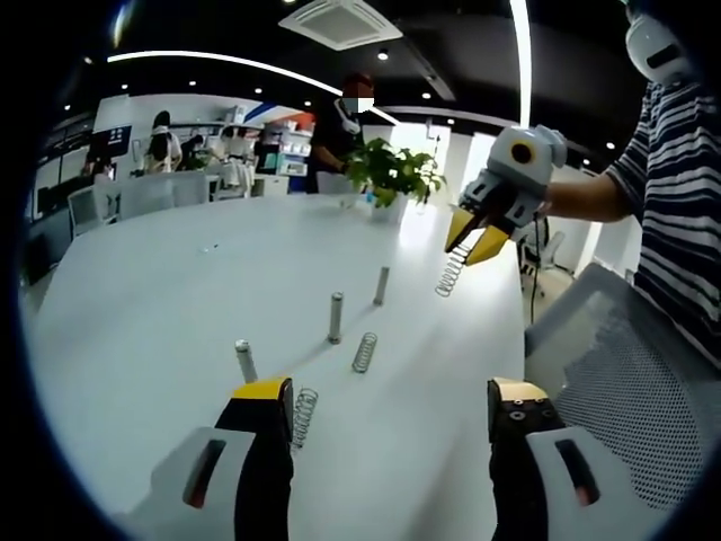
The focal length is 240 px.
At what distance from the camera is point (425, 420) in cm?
17.8

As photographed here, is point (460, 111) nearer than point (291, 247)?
No

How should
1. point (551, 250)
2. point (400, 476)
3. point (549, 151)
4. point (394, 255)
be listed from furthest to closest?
point (551, 250)
point (394, 255)
point (549, 151)
point (400, 476)

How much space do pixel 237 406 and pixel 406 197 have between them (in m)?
0.901

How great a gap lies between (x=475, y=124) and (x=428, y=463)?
4644mm

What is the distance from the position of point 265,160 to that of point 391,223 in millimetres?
3450

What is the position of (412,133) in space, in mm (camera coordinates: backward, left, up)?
(-4098, -668, 2875)

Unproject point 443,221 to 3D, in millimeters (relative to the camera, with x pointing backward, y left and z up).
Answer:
(-1304, -366, 322)

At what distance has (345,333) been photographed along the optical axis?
27.4cm

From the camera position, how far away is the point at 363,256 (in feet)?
1.728

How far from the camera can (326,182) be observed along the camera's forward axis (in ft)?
4.663

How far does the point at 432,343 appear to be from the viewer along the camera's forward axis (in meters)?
0.284

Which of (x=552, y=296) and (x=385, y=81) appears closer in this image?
(x=552, y=296)

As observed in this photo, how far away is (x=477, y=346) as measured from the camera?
0.289m

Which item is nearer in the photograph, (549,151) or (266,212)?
(549,151)

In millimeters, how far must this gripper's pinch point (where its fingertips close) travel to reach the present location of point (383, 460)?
79

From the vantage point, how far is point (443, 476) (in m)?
0.128

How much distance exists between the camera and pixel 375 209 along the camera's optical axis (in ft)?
2.999

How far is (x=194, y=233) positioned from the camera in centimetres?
47.9

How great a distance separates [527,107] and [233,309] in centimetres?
393.7

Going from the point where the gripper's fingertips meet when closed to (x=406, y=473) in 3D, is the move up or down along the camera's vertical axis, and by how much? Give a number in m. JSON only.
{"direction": "down", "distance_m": 0.084}

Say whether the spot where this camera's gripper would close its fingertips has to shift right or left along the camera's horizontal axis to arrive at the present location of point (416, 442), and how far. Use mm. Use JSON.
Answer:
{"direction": "right", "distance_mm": 26}

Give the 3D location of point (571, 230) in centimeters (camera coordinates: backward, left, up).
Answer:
(-343.5, -372.1, 91.5)

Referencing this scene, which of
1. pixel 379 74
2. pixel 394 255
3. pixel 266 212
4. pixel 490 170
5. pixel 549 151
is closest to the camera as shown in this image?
pixel 549 151

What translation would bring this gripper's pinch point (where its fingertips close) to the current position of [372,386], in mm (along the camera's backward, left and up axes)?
(-91, 10, -43)

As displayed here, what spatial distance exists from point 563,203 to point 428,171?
2.149ft

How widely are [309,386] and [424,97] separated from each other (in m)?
4.517
